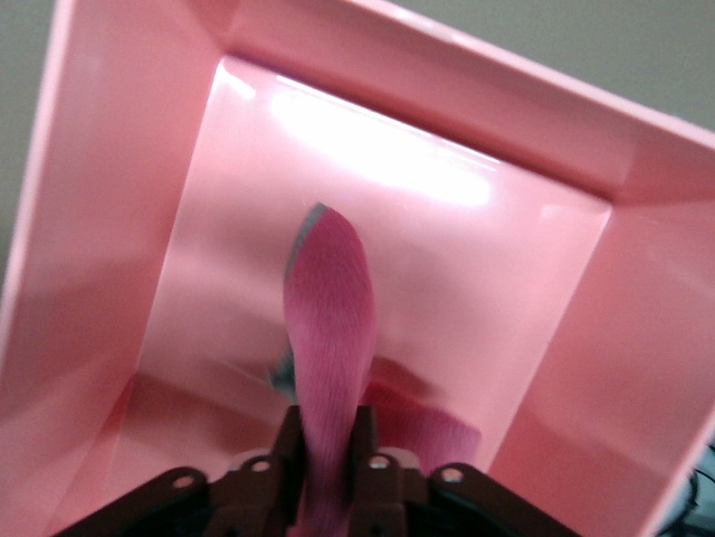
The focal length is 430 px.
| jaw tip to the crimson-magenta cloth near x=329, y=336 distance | 0.04 metres |
